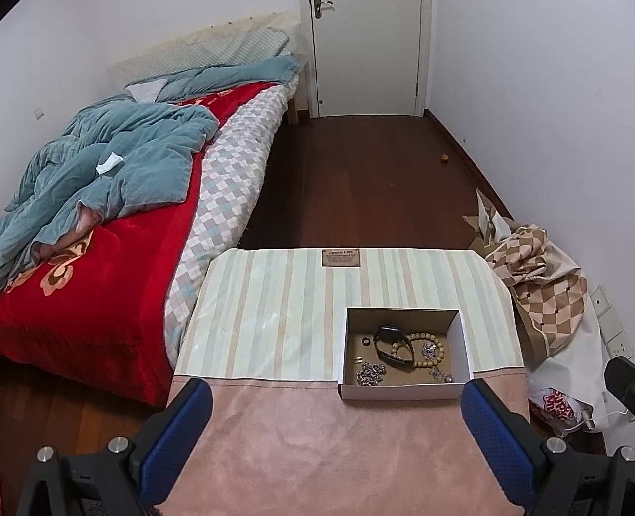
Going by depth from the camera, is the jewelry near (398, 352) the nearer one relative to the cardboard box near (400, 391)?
No
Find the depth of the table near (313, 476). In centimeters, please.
About 33.3 cm
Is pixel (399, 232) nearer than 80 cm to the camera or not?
No
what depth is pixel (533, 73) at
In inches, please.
About 32.8 in
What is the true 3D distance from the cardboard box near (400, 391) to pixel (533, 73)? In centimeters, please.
About 131.1 cm
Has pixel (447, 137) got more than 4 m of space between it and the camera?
No
